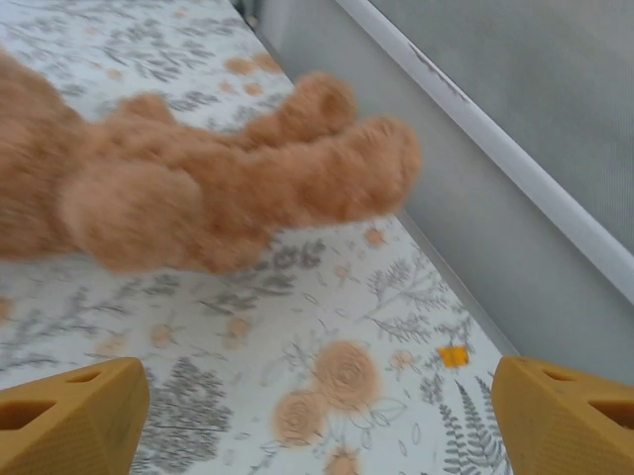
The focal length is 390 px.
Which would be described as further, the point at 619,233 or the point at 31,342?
the point at 619,233

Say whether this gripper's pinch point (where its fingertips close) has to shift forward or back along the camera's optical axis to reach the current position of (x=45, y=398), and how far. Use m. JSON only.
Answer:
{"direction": "back", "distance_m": 0.022}

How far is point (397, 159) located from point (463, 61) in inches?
8.50

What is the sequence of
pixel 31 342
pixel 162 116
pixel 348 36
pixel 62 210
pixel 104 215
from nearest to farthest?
pixel 104 215
pixel 62 210
pixel 31 342
pixel 162 116
pixel 348 36

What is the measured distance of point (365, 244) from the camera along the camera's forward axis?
324 millimetres

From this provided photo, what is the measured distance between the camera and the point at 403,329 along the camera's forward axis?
290 mm

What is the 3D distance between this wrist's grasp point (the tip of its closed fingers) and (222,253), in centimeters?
15.1

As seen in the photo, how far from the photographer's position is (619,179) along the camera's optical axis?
30.5cm

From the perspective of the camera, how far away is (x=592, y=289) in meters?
0.333

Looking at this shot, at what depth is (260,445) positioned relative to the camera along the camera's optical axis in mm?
222

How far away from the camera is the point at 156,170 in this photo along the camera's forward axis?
0.524 ft

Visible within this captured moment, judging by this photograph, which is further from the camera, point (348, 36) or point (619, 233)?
point (348, 36)

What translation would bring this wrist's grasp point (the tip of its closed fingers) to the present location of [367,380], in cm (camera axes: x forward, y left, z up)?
(16.7, -3.2, -6.2)

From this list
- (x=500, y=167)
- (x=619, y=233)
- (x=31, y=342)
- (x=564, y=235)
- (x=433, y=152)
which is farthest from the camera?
(x=433, y=152)

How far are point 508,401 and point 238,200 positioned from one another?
0.546 ft

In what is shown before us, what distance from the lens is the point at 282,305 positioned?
27.4cm

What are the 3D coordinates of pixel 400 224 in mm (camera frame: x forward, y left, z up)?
(354, -75, 11)

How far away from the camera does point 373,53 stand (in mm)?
454

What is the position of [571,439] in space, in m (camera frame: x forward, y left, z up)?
(0.068, -0.044, -0.036)

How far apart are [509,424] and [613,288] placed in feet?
1.015

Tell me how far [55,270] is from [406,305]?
0.243 meters

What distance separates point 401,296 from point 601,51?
23.9 cm

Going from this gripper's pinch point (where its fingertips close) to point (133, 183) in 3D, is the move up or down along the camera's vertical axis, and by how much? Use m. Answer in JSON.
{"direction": "up", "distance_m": 0.055}

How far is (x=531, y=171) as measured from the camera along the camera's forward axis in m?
0.351

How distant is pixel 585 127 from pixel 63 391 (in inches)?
14.81

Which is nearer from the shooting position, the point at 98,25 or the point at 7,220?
the point at 7,220

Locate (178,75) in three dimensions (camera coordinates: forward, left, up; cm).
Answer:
(37.7, 13.5, 15.7)
